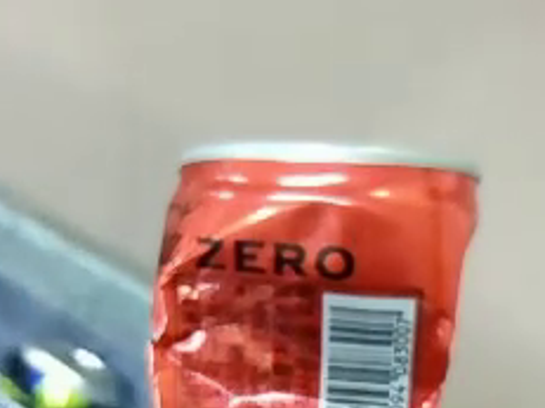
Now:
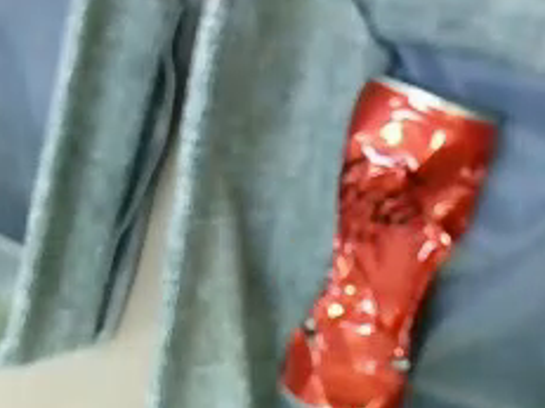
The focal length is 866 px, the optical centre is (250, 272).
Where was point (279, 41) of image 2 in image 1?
out of view
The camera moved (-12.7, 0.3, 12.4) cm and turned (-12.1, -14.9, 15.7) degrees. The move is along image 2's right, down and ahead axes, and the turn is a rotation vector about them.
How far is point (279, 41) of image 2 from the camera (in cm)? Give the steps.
In image 1: out of view, so can't triangulate
Estimated depth ≈ 31.2 cm
